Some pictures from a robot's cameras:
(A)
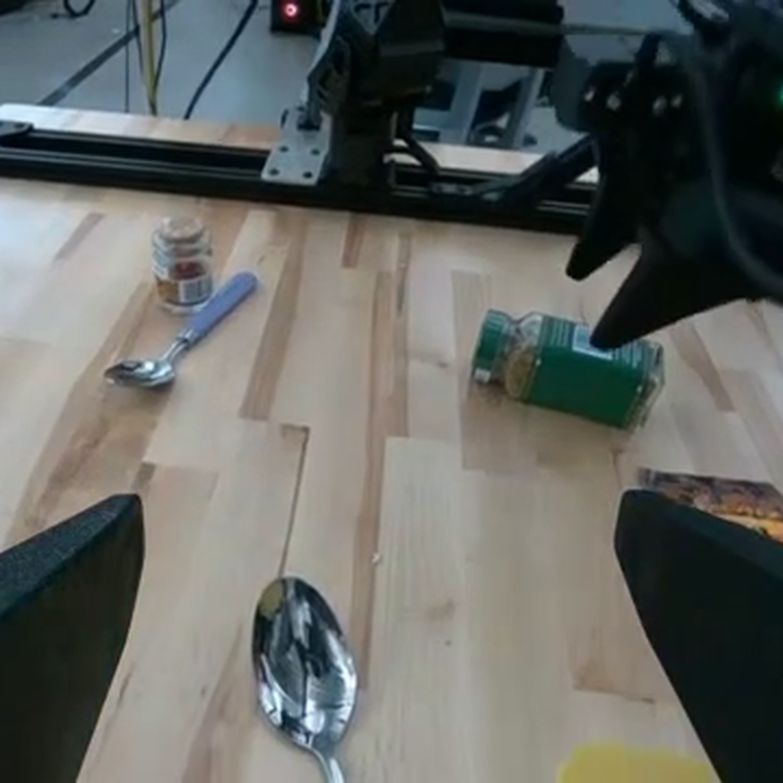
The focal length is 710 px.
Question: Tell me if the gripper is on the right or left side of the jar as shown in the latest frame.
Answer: Right

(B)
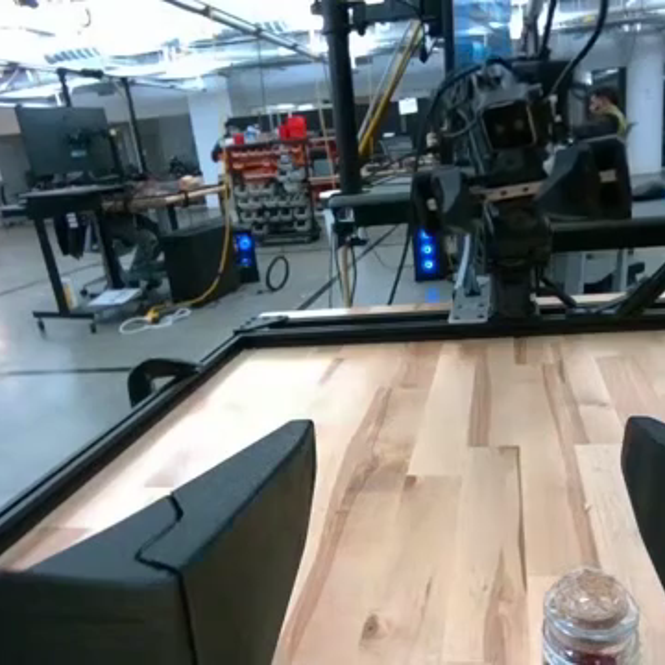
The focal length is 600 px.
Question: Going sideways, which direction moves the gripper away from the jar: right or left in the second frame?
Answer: Left

